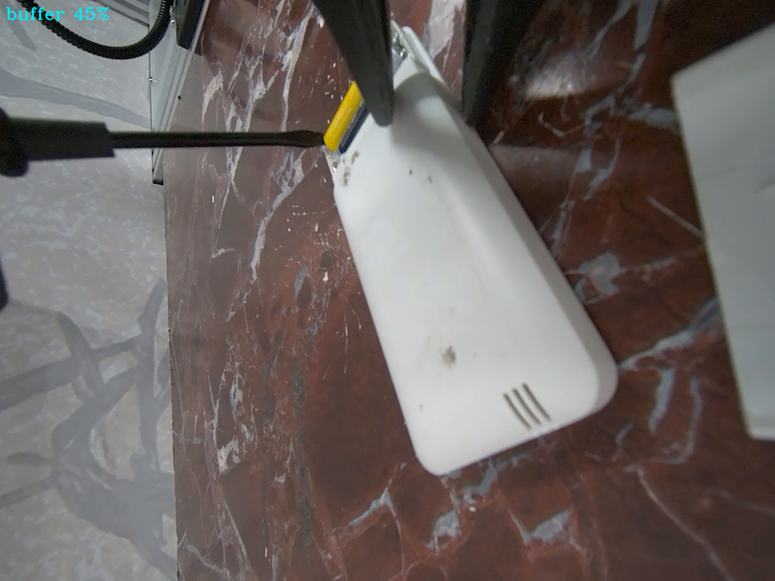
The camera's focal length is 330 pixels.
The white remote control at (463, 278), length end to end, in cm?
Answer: Around 8.8 centimetres long.
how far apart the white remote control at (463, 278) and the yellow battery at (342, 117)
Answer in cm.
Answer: The distance is about 7.8 centimetres.
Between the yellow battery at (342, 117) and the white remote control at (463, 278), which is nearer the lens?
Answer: Going with the white remote control.
